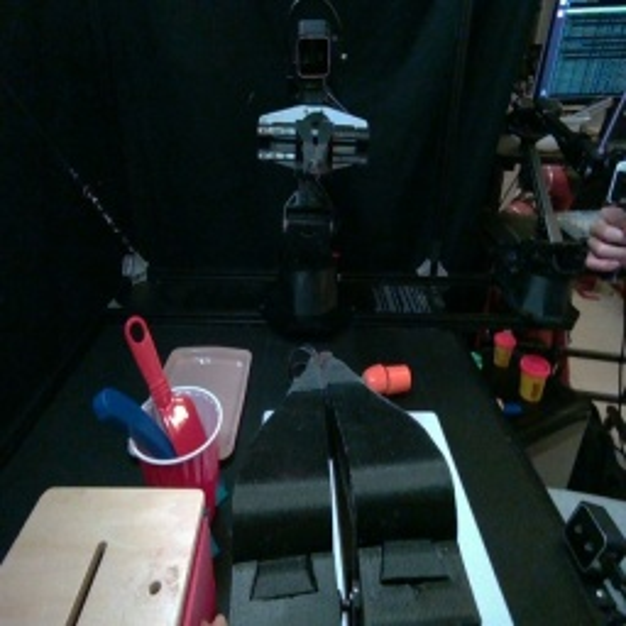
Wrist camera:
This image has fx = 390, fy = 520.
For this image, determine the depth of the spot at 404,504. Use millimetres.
The depth is 71 millimetres.
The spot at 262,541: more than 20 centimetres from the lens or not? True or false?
false
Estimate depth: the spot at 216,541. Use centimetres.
It's roughly 6.9 centimetres from the lens.
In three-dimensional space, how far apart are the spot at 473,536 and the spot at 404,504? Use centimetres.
The distance is about 1.4 centimetres.
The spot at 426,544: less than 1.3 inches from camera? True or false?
false
